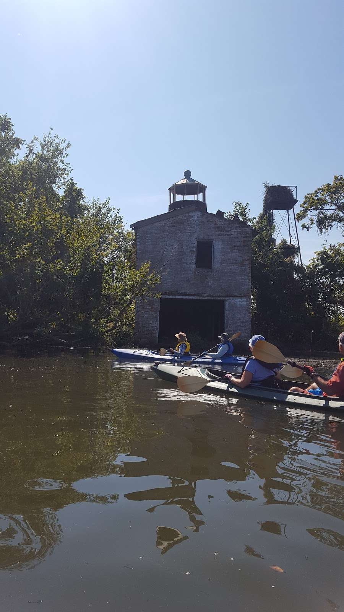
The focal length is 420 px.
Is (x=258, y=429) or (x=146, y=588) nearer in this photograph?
(x=146, y=588)

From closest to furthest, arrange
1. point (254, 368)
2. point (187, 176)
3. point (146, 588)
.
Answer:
1. point (146, 588)
2. point (254, 368)
3. point (187, 176)

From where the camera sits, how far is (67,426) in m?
5.68

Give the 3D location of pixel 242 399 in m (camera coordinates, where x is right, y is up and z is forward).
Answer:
(1.34, -1.78, 8.00)

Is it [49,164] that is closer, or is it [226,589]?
[226,589]

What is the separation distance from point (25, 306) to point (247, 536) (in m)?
14.9

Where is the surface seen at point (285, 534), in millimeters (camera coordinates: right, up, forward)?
(770, -1551, 2867)

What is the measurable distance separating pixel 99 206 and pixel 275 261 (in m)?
14.7

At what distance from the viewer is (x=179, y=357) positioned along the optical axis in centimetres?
1205

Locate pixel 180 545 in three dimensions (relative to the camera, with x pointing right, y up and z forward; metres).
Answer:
(0.06, -1.54, 2.71)

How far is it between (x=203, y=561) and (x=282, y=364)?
6.36 meters

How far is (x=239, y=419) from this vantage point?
652 centimetres

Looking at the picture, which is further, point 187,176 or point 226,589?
point 187,176

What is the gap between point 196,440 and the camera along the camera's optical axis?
5.18 metres

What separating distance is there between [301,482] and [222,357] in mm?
8126

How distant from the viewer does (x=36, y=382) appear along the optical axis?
9336mm

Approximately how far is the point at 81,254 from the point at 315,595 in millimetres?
16063

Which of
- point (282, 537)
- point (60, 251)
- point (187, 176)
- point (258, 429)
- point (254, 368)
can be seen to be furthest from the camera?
point (187, 176)

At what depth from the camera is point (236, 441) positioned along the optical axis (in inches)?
206

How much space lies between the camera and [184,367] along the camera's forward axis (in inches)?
403

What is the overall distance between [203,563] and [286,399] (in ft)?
16.4

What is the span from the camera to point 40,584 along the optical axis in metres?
2.29

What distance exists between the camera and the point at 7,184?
17.2 metres
